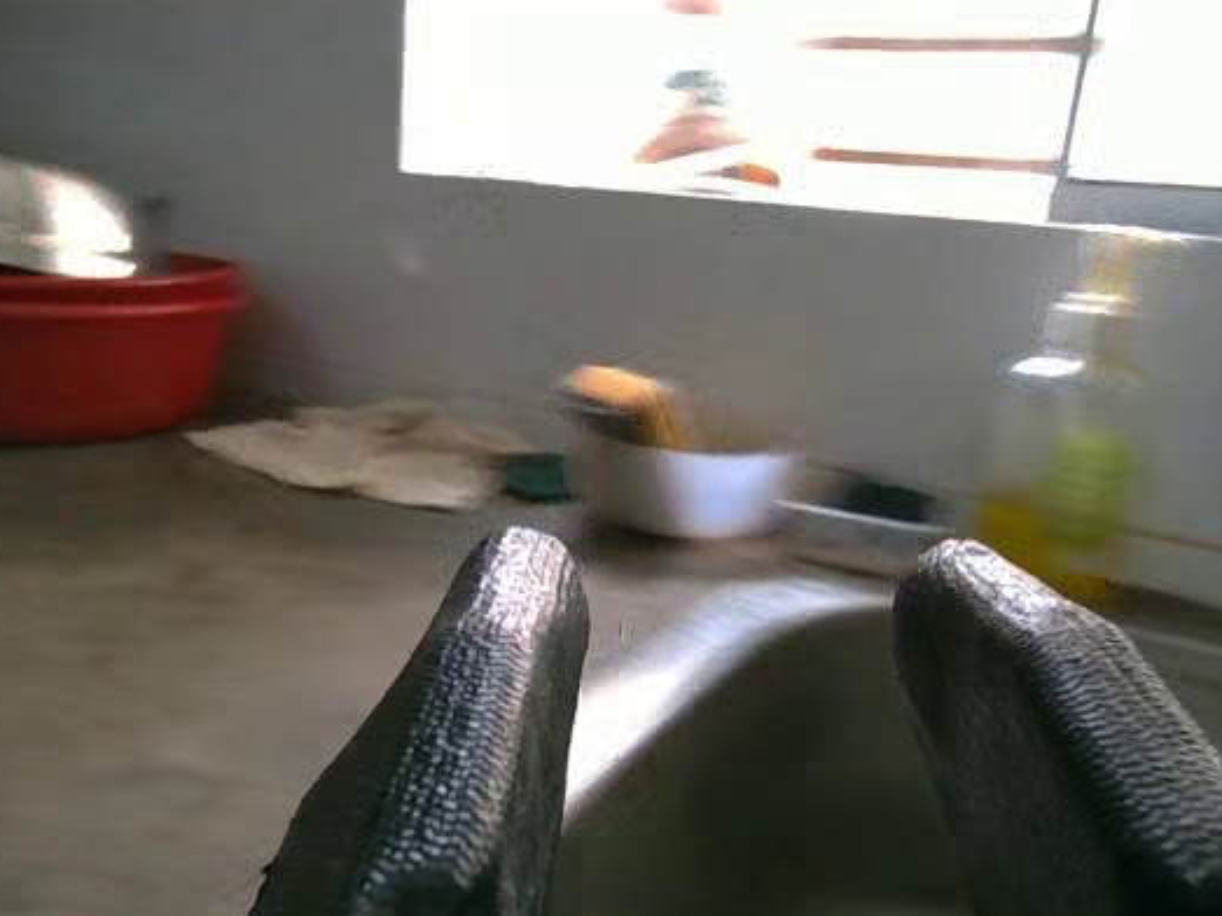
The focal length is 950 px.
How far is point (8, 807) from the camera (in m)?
0.26
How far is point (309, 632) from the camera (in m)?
0.39
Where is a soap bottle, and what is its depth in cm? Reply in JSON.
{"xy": [1068, 419], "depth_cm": 46.5}
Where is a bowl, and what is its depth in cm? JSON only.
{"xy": [674, 494], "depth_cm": 51.6}
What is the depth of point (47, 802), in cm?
26.7
